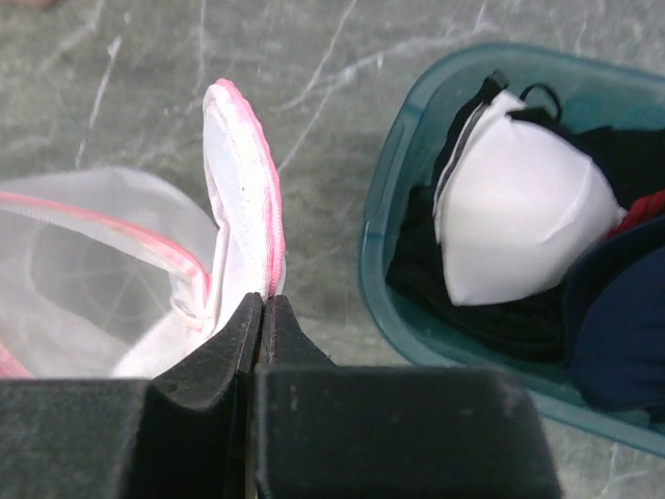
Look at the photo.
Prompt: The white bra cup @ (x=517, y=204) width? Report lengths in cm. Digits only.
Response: 11.8

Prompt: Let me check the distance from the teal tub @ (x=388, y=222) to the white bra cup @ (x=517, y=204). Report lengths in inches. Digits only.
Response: 3.3

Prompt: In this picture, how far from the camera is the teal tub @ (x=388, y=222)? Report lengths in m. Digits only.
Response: 0.306

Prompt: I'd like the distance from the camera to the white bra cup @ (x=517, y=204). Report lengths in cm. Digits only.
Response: 29.1

